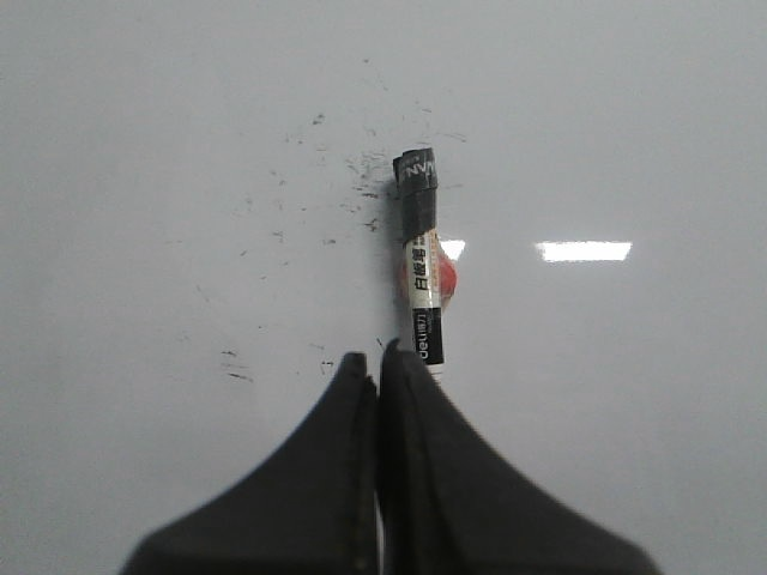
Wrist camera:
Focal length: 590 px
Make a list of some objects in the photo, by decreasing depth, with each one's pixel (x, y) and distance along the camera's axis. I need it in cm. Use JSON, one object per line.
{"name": "red round object", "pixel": [447, 270], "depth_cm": 30.5}
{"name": "black whiteboard marker", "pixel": [415, 171], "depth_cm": 29.1}

